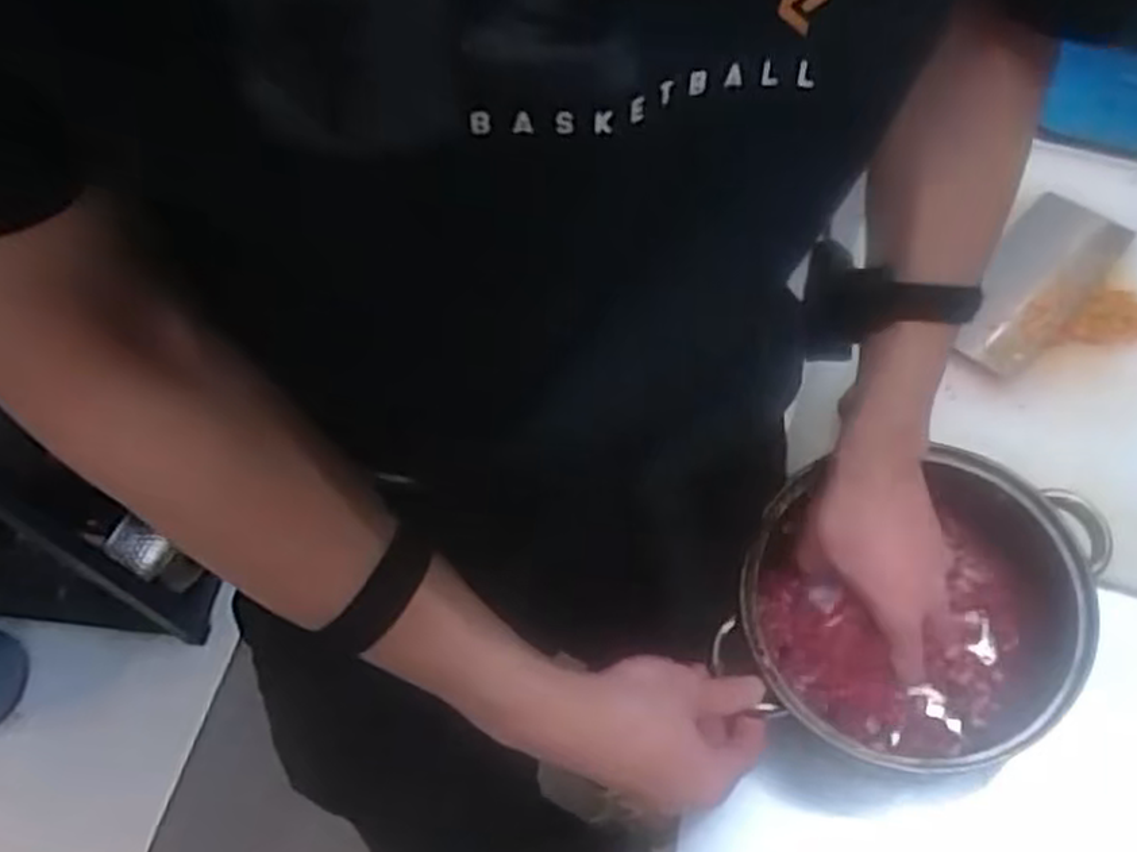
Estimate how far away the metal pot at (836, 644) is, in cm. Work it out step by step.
Edge pixels: (716, 636), (1097, 633)
True size ≈ 24.9 cm
Apparent size = sqrt((1097 - 716)^2 + (636 - 633)^2) = 381 px
Focal length ≈ 960 px
Distance from the camera = focal length * true size / apparent size = 960 * 24.9 / 381 = 62.7 cm
